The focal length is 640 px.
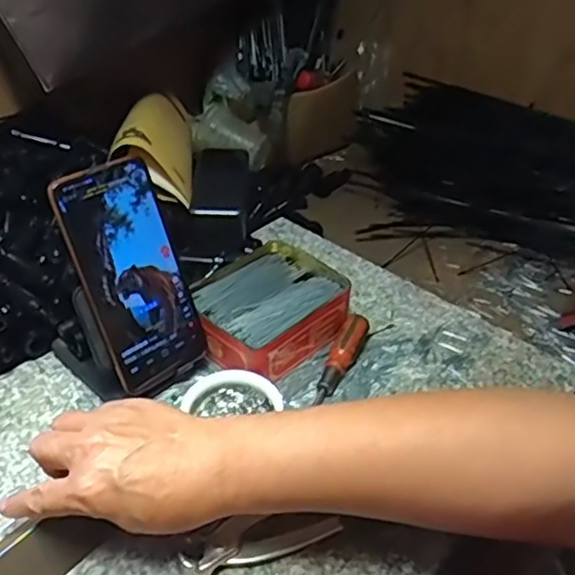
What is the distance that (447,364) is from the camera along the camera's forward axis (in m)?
0.54

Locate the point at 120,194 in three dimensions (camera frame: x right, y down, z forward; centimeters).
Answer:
(-12.3, -6.8, 46.8)

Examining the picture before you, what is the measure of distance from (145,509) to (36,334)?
247 millimetres

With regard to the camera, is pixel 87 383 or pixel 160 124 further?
pixel 160 124

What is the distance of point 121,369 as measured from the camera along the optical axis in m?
0.48

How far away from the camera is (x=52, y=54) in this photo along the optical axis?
1.937 feet

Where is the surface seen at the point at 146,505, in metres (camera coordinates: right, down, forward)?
(-0.078, 0.120, 0.353)

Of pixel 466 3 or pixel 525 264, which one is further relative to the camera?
pixel 466 3

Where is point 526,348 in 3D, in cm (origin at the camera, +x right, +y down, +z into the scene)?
(20.8, 5.3, 55.9)

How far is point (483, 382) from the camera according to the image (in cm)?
53.1

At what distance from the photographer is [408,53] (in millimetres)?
973

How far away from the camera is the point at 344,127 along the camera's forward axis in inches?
35.22

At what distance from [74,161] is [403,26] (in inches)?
21.60

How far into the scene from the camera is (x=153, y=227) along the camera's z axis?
0.49 metres

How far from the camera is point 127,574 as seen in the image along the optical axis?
1.302ft

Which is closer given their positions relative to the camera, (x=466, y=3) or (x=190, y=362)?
(x=190, y=362)

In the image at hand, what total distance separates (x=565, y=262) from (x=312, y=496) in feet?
1.56

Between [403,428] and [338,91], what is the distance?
635 mm

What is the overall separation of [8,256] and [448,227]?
482mm

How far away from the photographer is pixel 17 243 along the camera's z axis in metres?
0.57

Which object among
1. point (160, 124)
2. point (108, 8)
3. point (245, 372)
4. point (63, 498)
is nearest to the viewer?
point (63, 498)

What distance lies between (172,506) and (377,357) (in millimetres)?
249

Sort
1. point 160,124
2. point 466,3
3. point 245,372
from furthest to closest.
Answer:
point 466,3 > point 160,124 > point 245,372
